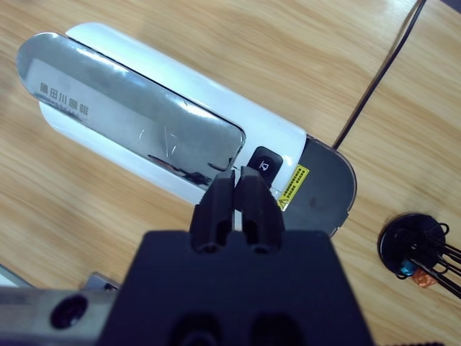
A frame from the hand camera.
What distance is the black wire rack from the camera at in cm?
35.1cm
